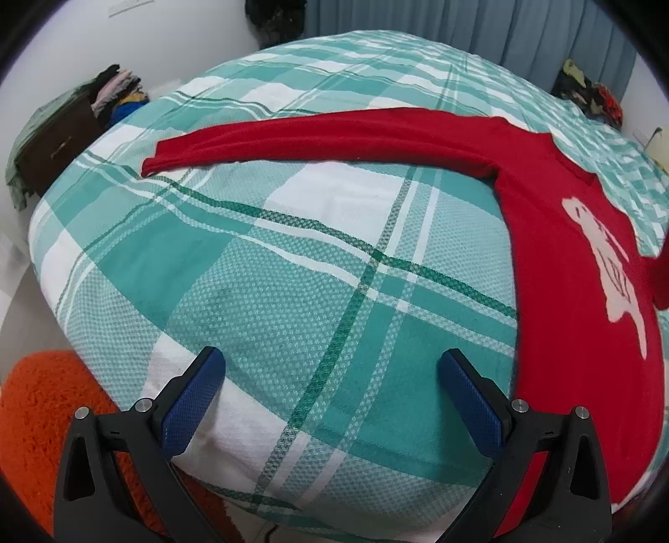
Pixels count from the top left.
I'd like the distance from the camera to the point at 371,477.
3.3 inches.
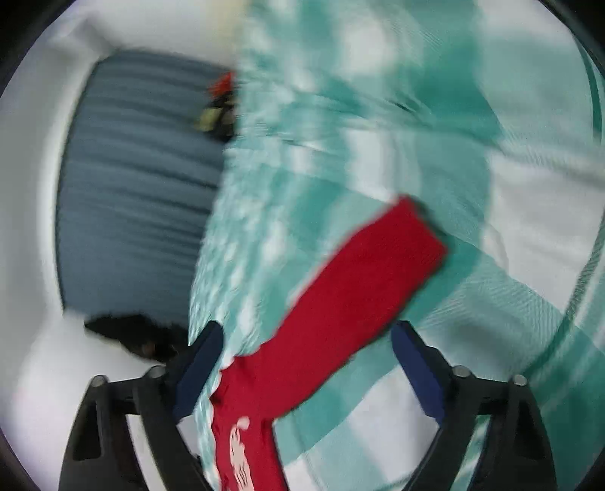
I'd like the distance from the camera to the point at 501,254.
4.0 inches.
